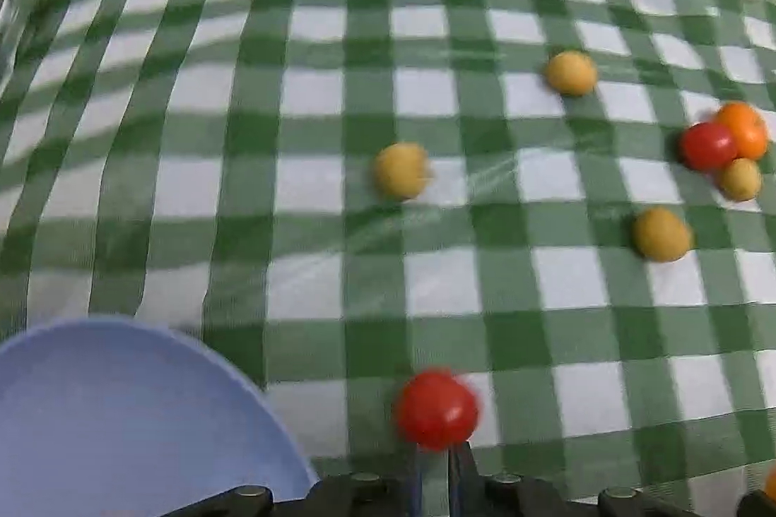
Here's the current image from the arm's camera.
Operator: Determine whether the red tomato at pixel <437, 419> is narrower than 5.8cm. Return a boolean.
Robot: true
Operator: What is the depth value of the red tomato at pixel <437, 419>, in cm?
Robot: 18.7cm
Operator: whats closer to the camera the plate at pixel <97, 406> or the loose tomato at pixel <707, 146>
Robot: the plate
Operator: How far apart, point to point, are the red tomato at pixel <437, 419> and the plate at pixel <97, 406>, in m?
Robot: 0.139m
